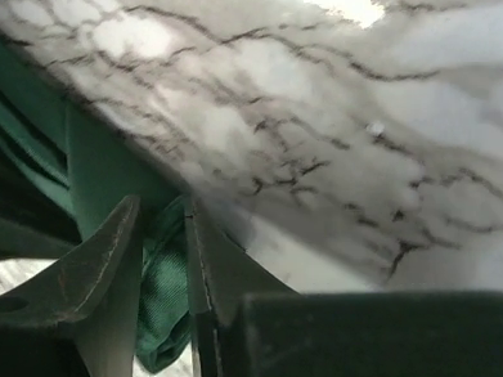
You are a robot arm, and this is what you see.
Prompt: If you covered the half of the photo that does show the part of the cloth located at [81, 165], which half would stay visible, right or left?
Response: right

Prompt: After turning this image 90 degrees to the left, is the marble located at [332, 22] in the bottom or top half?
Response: top

